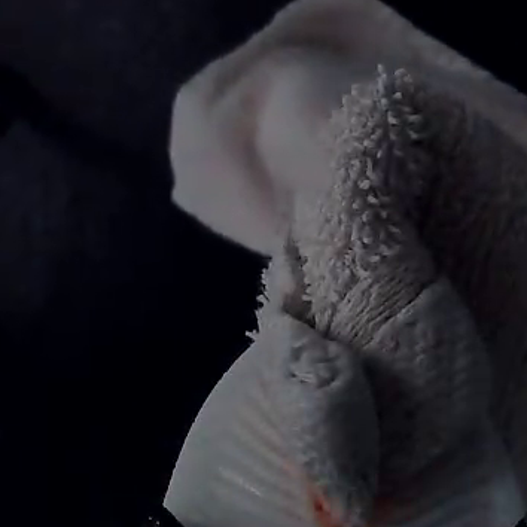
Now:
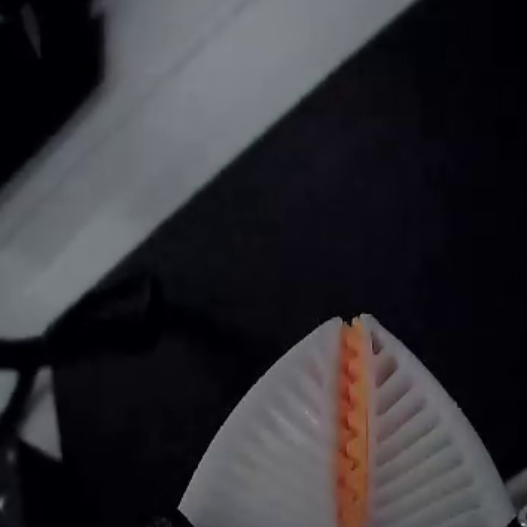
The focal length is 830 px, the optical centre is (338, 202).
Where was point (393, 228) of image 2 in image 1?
out of view
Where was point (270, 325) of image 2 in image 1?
[58, 41]
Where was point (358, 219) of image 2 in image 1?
out of view
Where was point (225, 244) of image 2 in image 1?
[14, 2]
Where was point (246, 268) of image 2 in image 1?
[33, 10]
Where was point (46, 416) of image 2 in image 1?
out of view
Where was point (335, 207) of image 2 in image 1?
out of view
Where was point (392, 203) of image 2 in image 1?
out of view
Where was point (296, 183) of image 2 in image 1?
out of view
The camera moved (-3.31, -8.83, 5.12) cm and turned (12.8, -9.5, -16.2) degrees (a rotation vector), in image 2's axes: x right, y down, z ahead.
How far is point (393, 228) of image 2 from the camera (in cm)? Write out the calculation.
In image 1: out of view, so can't triangulate
Estimated depth ≈ 42.5 cm
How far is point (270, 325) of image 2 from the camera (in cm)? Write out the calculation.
In image 1: (58, 41)
Lens distortion: too large to triangulate
Estimated depth ≈ 44.1 cm
